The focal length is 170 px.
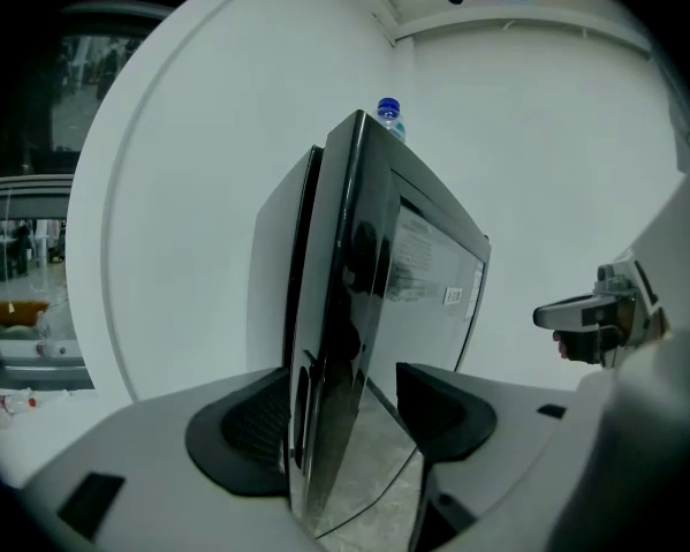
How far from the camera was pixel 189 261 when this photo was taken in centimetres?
31.1

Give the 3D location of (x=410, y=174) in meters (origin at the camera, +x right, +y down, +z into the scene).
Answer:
(0.041, -0.064, 0.097)

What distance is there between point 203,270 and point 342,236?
1.374ft

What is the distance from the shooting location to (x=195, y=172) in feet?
0.915

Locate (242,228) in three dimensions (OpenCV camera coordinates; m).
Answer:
(-0.255, -0.119, 0.388)

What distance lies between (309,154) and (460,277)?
7.10 inches

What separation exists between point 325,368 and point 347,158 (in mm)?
105

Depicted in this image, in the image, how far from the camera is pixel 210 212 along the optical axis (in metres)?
0.326

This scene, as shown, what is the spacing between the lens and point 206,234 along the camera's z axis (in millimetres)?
330

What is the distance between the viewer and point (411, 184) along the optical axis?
0.100 m

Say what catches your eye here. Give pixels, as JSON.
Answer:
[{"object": "door", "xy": [351, 326]}]

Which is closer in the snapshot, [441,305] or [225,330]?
[441,305]

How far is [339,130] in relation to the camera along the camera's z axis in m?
0.085

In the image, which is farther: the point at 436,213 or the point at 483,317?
the point at 483,317

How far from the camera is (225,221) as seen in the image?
355mm

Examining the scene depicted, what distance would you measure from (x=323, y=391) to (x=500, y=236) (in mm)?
787

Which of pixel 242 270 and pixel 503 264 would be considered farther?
pixel 503 264

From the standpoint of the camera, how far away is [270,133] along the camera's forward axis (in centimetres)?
37.5
